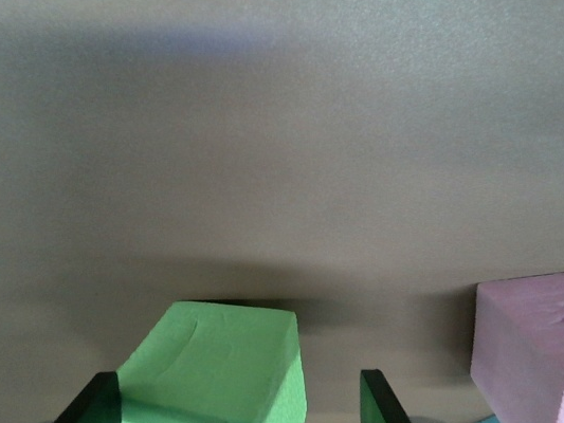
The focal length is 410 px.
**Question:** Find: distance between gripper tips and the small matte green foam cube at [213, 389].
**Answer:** The distance from the fingertips to the small matte green foam cube at [213, 389] is 0.9 inches.

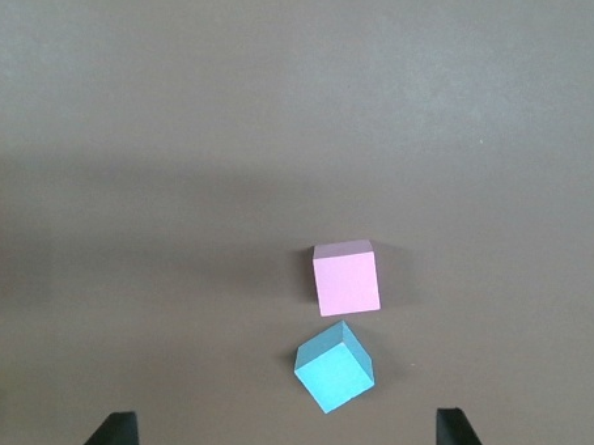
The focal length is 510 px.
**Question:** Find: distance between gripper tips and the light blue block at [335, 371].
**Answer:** The distance from the fingertips to the light blue block at [335, 371] is 14.4 inches.

